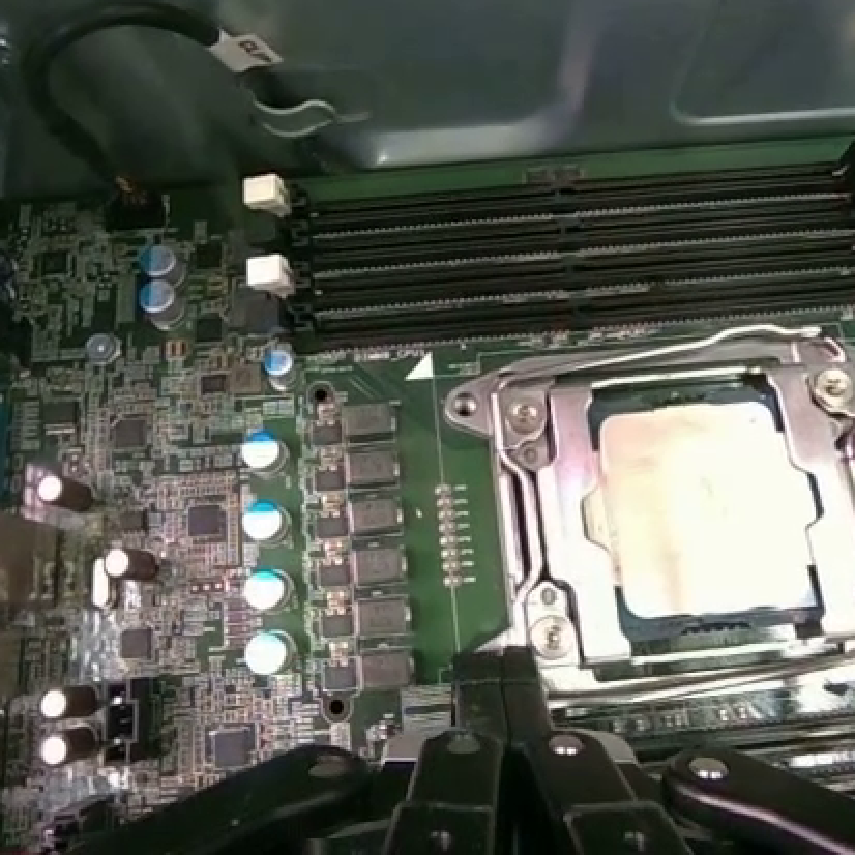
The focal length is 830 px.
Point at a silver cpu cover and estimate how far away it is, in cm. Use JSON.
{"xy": [702, 543], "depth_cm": 16.9}
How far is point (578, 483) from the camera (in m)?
0.174
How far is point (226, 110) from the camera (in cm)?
18.0
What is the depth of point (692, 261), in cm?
19.4
